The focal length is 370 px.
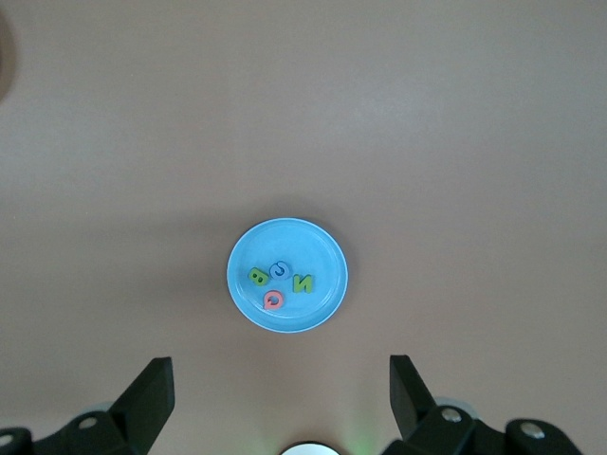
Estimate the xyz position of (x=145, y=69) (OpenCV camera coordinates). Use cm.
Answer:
(-24.9, -24.9, 56.7)

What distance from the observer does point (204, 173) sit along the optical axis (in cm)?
59.6

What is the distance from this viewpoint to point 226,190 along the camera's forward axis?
60.0 cm

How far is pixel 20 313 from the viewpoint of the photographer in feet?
2.142

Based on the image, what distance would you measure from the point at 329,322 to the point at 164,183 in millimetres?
365

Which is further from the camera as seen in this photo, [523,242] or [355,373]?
[355,373]

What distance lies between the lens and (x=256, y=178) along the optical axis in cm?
59.5

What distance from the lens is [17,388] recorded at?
2.240 ft

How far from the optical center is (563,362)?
64.2 centimetres

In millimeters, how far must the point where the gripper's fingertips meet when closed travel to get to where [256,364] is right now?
534

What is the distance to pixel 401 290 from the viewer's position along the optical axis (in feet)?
2.049

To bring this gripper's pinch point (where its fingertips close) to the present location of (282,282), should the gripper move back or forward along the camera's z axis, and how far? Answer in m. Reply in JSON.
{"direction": "forward", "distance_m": 0.458}

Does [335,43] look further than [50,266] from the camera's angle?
No

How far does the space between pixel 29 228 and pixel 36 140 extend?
0.493 feet

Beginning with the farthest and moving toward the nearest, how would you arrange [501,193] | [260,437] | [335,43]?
[260,437] > [501,193] > [335,43]

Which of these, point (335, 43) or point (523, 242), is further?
point (523, 242)

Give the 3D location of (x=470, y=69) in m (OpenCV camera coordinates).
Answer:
(0.252, -0.243, 0.554)

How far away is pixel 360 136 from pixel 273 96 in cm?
15.0

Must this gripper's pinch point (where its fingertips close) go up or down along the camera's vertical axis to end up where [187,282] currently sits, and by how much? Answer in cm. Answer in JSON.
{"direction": "down", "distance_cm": 3.2}

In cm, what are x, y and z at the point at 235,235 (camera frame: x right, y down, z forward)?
(-11.7, 1.1, 61.4)

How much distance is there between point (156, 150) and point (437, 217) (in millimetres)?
469

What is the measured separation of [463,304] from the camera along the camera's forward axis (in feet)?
2.056

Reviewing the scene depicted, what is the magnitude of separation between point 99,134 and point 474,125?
1.962 feet

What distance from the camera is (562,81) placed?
1.817ft

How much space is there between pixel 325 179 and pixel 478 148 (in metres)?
0.246

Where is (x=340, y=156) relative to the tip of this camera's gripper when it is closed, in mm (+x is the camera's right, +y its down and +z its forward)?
(67, -175, 421)

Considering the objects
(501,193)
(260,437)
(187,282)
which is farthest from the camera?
(260,437)
